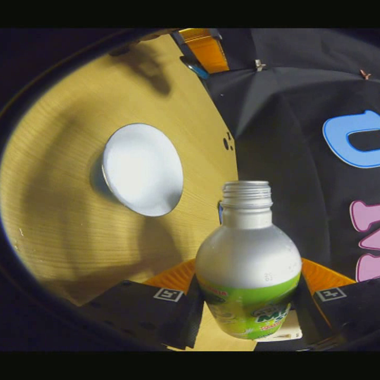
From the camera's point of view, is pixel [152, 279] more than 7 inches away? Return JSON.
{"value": false}

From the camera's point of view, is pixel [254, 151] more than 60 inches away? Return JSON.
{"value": false}

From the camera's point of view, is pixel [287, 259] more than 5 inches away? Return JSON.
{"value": false}

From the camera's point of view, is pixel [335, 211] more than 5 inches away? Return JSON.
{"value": true}

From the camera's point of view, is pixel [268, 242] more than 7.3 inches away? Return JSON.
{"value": false}

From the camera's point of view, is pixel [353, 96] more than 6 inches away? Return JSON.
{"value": true}

